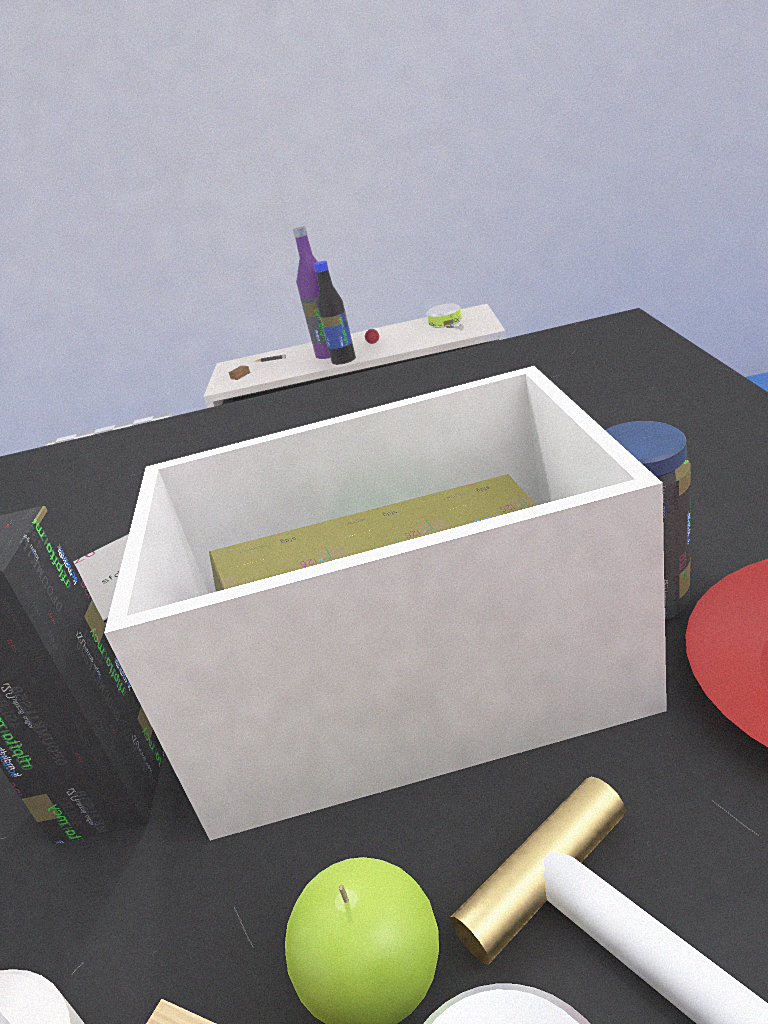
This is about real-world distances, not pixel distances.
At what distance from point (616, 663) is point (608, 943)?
15.4 cm

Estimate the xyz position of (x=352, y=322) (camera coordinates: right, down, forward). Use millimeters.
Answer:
(-114, -686, 2726)

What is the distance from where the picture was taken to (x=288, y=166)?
8.058ft

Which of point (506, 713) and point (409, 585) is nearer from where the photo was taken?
point (409, 585)

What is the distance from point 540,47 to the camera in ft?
7.647

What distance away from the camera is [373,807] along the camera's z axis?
1.527ft

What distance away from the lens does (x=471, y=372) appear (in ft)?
3.426

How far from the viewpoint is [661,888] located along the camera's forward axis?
38.7cm

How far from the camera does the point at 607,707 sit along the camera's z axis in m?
0.472

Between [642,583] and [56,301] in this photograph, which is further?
[56,301]

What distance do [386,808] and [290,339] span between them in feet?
8.021

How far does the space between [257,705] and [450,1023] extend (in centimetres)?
20.5

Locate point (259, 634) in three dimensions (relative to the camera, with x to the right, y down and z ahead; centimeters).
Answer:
(-6.6, 6.5, 40.0)

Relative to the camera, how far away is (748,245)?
105.24 inches

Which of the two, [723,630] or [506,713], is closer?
[506,713]

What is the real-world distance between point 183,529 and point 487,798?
11.58 inches

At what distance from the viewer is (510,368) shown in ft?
3.372
